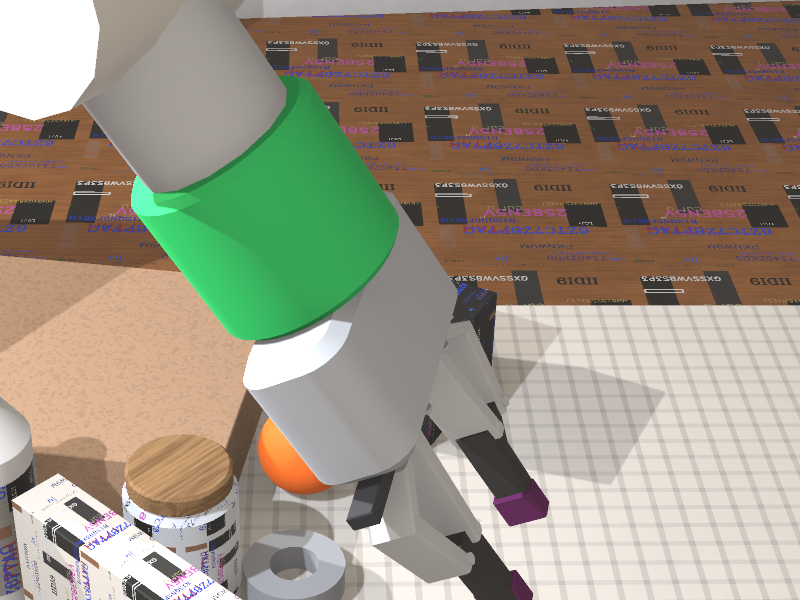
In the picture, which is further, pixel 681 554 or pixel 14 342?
pixel 14 342

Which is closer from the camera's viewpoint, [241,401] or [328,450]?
[328,450]

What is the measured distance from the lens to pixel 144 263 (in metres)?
2.565

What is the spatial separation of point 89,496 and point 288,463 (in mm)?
164

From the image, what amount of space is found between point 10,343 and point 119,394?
0.352 ft

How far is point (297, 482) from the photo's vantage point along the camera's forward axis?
3.463 ft

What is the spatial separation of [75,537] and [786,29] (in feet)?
9.559

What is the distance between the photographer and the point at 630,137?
3016 mm

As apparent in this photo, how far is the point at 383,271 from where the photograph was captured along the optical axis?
0.535 metres

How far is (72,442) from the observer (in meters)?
1.037

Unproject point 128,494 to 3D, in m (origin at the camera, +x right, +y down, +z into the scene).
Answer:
(-0.166, 0.119, 0.945)

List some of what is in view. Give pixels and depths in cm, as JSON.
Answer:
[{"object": "jar", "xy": [187, 502], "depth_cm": 92.6}]

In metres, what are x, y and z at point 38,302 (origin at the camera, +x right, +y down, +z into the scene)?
(-0.276, 0.002, 1.181)

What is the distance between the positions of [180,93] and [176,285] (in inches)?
29.39

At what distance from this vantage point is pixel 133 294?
1195 millimetres

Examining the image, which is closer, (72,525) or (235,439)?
(72,525)

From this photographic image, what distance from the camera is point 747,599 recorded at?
3.310ft

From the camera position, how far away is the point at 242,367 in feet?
3.664
